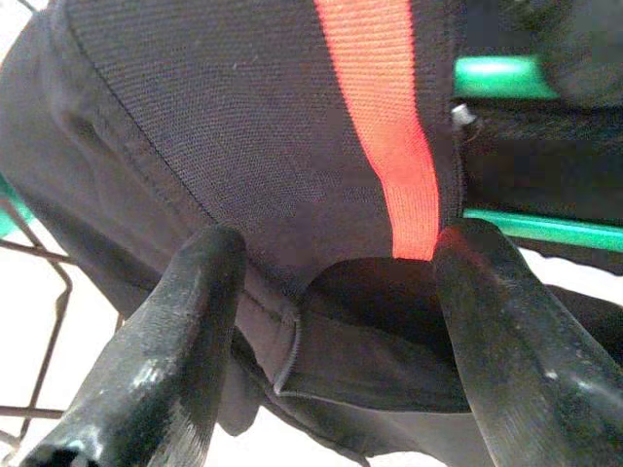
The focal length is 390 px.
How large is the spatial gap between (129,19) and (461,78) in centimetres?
6.3

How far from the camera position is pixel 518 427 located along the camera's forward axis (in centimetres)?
5.8

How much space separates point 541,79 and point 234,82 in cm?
6.1

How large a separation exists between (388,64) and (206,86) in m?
0.036

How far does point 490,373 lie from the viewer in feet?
0.217

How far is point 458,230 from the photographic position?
0.267ft

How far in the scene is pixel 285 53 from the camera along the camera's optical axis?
8.4cm

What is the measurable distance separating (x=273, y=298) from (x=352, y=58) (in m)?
0.085

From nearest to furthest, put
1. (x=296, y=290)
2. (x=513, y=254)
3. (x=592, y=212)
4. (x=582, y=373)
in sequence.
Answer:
(x=582, y=373), (x=513, y=254), (x=592, y=212), (x=296, y=290)

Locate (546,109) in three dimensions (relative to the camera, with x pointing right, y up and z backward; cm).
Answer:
(4.7, 2.5, -7.6)

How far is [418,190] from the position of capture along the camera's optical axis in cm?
9.0

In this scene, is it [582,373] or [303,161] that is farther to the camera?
[303,161]

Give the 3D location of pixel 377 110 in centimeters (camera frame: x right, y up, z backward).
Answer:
(1.3, 2.5, -7.8)

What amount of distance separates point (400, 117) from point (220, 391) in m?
0.062

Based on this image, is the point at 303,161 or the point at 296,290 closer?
the point at 303,161

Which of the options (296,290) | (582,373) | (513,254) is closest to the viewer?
(582,373)

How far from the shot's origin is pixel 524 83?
7.9 cm

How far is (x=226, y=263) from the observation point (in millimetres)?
76

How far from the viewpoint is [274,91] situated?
0.290 ft

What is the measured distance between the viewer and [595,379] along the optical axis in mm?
51

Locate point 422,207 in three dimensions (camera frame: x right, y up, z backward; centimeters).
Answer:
(2.7, 0.7, -9.4)

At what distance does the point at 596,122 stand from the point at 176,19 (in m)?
0.082
